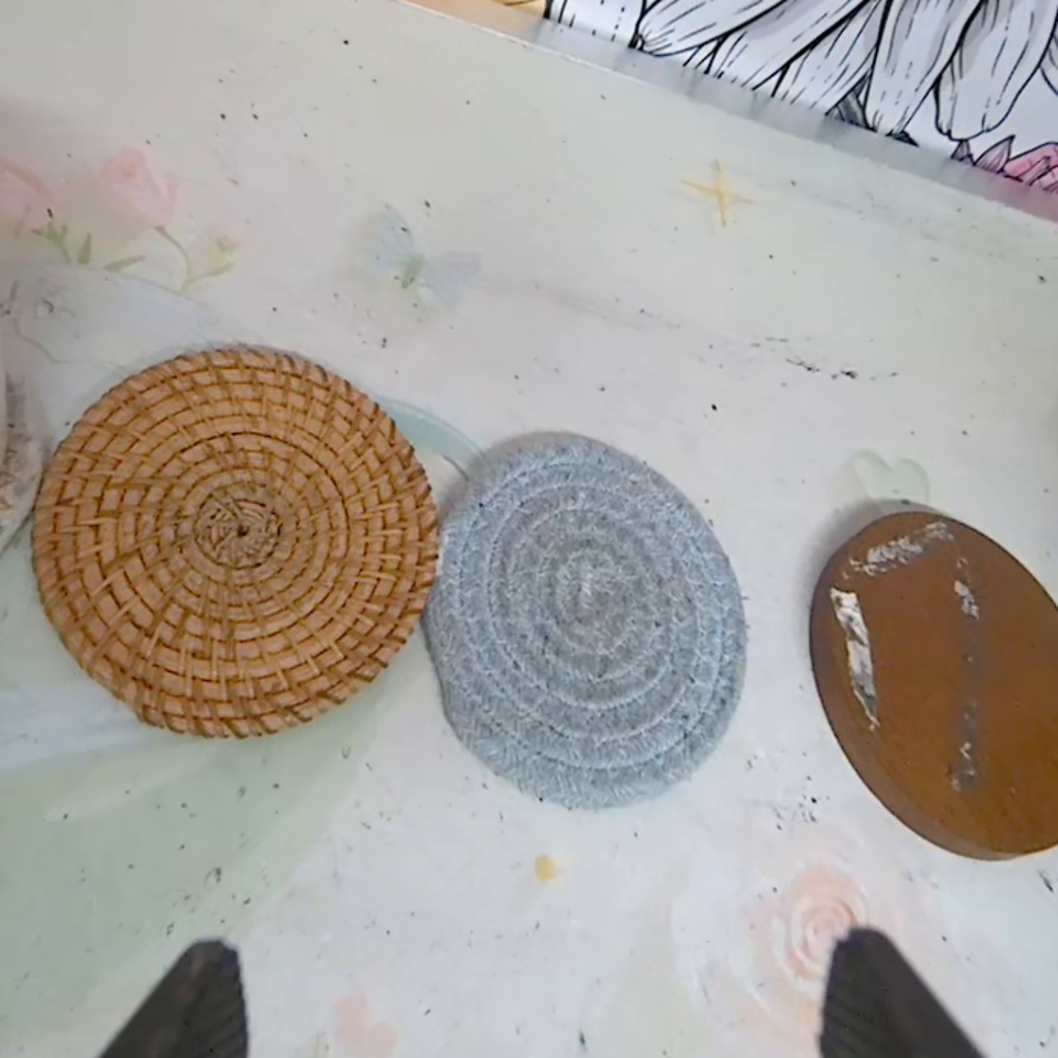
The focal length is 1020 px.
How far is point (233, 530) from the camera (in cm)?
28.5
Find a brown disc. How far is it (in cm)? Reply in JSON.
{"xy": [947, 656], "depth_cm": 34.4}
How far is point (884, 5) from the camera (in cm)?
47.3
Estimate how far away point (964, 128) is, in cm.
53.1
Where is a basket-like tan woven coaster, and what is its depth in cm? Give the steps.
Position in the image: (239, 510)
Endpoints: (76, 659), (392, 422)
Span in pixels = sqrt((392 - 76)**2 + (659 - 422)**2) = 395 px
Actual span ~ 10.6 cm
Distance from the camera = focal length * actual span / span in pixels = 1020 * 10.6 / 395 = 27.4 cm
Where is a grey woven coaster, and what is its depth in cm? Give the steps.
Position in the image: (583, 612)
Endpoints: (551, 800), (623, 454)
Span in pixels = sqrt((623 - 551)**2 + (800 - 454)**2) = 353 px
Actual span ~ 10.8 cm
Distance from the camera = focal length * actual span / span in pixels = 1020 * 10.8 / 353 = 31.2 cm
